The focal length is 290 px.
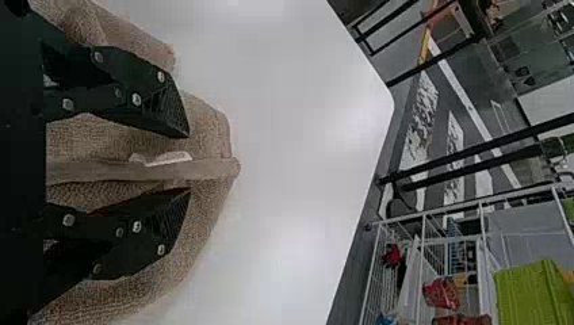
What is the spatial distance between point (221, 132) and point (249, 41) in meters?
0.17

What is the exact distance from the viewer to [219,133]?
11.06 inches

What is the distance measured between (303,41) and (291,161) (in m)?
0.23

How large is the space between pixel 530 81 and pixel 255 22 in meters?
12.08

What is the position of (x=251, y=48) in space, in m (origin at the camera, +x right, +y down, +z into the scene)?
(-0.053, -0.149, 0.386)

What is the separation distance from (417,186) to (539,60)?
33.352 feet

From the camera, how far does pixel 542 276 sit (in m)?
1.04

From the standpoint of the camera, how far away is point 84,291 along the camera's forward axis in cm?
18.5

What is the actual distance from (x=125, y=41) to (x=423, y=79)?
3957mm

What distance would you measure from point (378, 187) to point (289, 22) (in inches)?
69.24

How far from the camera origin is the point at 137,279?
7.87 inches

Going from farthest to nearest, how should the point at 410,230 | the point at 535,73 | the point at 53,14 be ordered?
the point at 535,73, the point at 410,230, the point at 53,14

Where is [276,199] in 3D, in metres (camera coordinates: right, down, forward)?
(-0.016, 0.043, 0.327)

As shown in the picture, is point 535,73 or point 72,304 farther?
point 535,73

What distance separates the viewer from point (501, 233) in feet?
4.82

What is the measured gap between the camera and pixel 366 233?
1788 millimetres

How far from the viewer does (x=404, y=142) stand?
263.2 centimetres

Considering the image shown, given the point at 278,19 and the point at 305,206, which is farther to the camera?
the point at 278,19

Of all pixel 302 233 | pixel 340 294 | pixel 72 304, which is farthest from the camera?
pixel 340 294

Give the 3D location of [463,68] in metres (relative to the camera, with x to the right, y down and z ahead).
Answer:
(3.411, -1.841, 5.776)

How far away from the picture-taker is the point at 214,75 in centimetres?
32.9

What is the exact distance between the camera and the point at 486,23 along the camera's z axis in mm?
1327
